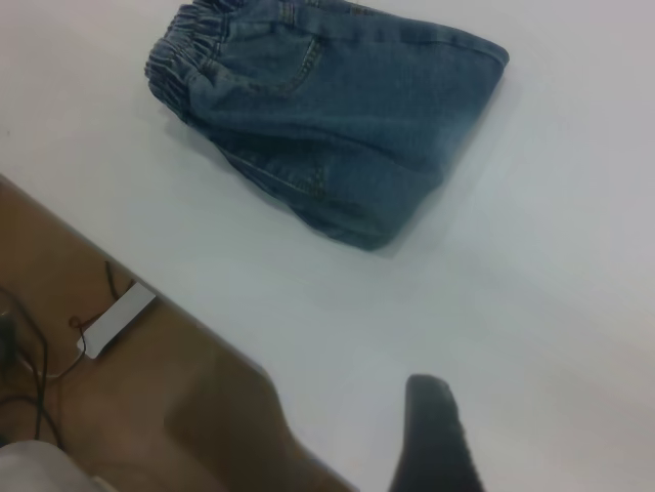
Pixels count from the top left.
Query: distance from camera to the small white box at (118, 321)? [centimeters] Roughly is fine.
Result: 146 centimeters
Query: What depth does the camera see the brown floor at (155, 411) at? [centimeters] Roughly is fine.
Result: 138 centimeters
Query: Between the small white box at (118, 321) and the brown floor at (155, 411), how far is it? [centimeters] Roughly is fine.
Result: 23 centimeters
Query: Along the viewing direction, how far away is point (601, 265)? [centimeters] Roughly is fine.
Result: 45 centimeters
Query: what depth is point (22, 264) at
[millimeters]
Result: 1608 millimeters
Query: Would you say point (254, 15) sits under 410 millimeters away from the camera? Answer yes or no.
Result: no
